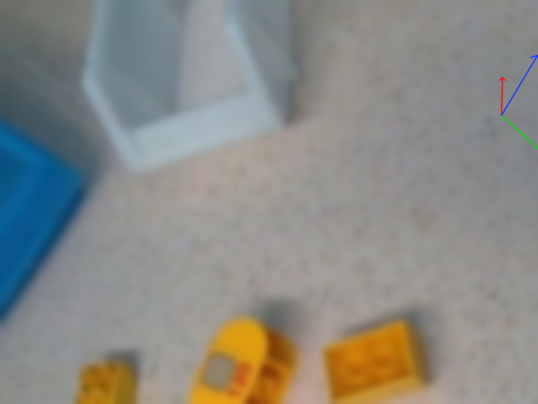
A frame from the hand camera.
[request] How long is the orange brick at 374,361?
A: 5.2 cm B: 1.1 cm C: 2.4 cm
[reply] A
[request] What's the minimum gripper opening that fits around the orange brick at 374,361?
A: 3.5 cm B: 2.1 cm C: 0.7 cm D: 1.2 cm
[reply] A
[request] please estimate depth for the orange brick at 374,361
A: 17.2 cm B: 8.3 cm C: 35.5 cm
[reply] C
